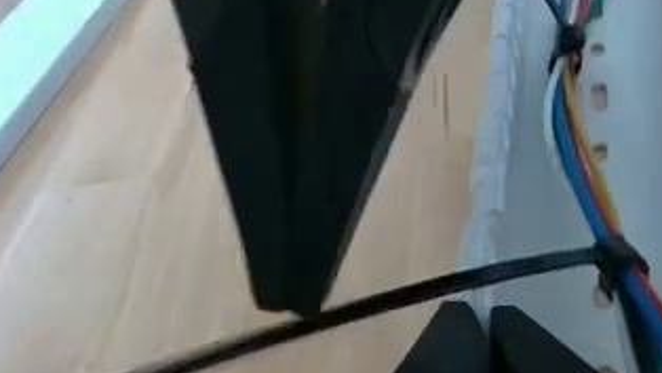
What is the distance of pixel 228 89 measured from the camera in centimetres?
9.2

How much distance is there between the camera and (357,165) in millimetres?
96

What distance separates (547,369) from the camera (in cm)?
7.7

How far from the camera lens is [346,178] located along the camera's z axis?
9.7 cm

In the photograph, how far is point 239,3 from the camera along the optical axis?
0.283ft
